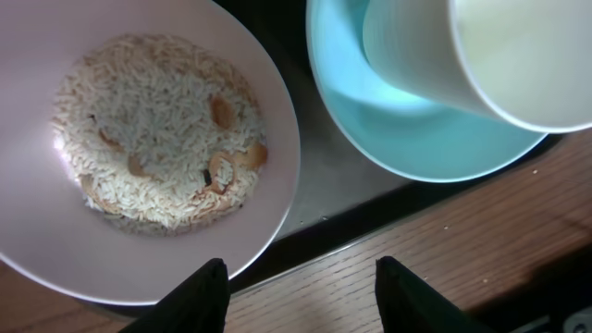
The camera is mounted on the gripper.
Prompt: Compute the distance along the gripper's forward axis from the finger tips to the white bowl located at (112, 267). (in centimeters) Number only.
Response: 2.5

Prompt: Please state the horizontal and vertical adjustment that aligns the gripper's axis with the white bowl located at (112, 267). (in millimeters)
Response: left by 79, down by 23

